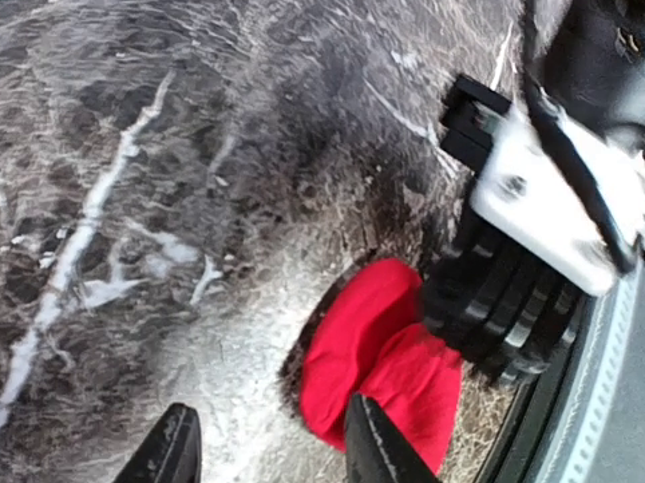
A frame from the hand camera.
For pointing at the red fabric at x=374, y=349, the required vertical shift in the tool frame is down.
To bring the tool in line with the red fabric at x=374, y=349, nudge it right.
